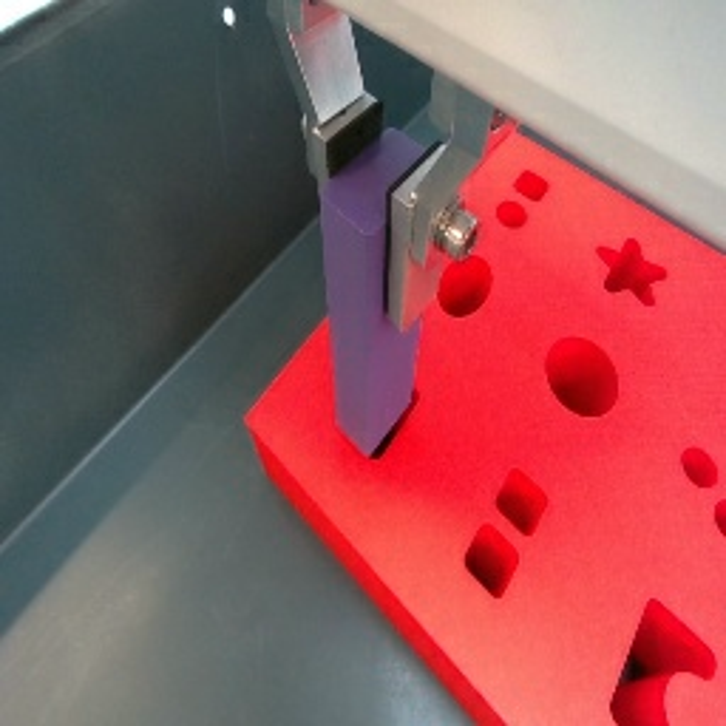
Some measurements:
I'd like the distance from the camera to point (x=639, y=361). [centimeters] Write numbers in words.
twenty-two centimetres

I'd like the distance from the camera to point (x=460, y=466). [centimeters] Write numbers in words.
twenty centimetres

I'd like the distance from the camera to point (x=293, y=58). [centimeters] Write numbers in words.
twelve centimetres

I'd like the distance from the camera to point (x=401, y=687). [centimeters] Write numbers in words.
twenty-one centimetres

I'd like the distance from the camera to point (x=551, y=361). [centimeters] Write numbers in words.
twenty-four centimetres

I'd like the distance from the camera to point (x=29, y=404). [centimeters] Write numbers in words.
twenty-three centimetres

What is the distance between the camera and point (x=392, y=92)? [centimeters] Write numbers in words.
thirty-six centimetres

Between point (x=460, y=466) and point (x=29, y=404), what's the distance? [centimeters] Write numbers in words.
twenty-two centimetres

